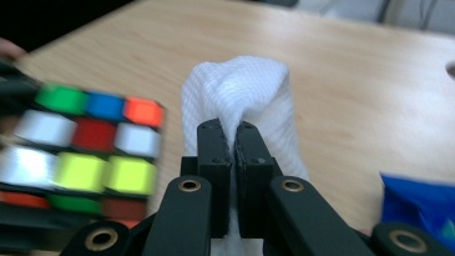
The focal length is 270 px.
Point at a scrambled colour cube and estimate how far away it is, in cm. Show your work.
Pixel: (81, 155)
Endpoints: (14, 139), (155, 165)
Span in the image = √((155 − 14)² + (165 − 139)²) = 143 px
Real span ≈ 5.5 cm
Depth = focal length × real span / span in the image = 270 × 5.5 / 143 = 10.4 cm
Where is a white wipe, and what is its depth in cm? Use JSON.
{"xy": [238, 94], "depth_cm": 11.5}
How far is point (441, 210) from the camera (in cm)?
17.3
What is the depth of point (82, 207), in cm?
10.2
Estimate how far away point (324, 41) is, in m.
0.382
